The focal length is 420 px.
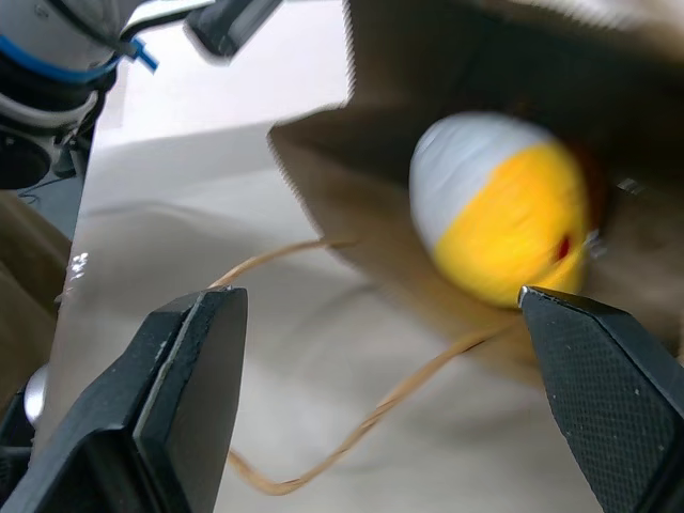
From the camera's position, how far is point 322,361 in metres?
0.193

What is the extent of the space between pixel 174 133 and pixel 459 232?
0.901ft

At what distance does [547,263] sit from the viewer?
16.1 centimetres

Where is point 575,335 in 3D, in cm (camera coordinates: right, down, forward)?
(4.4, 1.5, 7.7)

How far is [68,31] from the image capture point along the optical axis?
19.4cm

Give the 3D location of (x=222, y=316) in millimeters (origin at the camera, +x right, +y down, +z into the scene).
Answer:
(-21, 11, 77)

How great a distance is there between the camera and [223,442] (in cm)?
7.4

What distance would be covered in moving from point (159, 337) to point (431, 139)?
0.156 metres

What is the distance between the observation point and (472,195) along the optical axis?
16.8cm

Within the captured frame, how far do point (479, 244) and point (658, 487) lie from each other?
11.4cm

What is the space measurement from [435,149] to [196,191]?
7.23 inches

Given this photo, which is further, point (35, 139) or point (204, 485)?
point (35, 139)

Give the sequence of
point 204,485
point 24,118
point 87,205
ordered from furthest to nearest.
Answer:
point 87,205, point 24,118, point 204,485

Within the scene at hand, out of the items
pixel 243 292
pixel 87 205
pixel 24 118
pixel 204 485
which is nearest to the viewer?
pixel 204 485

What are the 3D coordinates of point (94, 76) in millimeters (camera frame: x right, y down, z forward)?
(-131, -97, 226)

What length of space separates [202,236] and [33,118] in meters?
0.110

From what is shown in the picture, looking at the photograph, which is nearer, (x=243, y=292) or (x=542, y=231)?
(x=243, y=292)

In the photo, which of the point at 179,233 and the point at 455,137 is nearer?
the point at 455,137

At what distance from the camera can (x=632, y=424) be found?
0.206ft

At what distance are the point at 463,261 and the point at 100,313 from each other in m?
0.207

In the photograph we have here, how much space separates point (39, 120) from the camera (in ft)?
0.756

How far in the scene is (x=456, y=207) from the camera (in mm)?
171

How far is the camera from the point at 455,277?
178 millimetres
